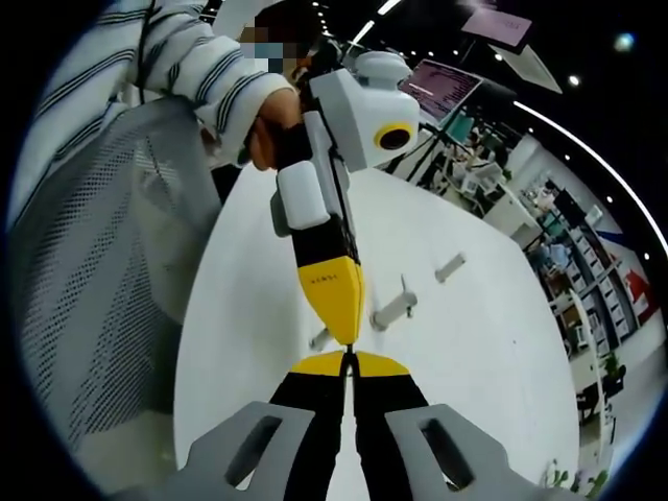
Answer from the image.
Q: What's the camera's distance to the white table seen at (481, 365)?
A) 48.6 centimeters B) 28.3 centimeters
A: B
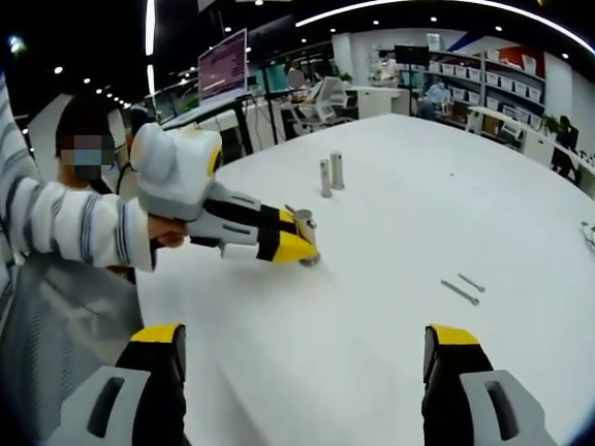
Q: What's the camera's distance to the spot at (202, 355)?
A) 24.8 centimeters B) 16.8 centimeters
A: B
